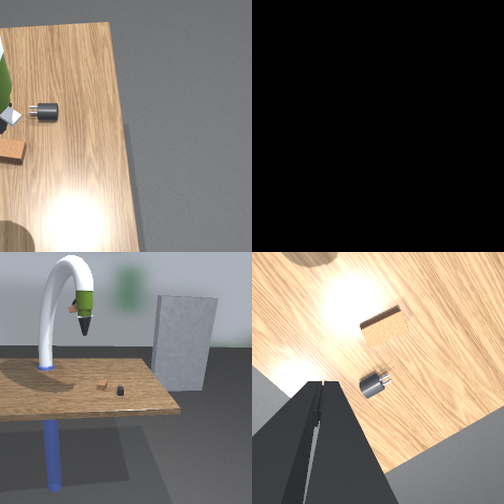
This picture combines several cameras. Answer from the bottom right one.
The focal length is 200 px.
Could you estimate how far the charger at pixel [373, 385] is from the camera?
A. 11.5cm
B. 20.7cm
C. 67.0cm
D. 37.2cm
D
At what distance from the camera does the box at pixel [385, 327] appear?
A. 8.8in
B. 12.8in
B
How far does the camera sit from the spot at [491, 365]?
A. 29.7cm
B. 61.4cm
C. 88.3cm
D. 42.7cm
D
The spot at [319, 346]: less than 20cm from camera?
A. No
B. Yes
A
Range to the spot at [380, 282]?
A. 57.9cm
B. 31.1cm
B
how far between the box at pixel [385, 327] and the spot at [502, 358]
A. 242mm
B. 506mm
A
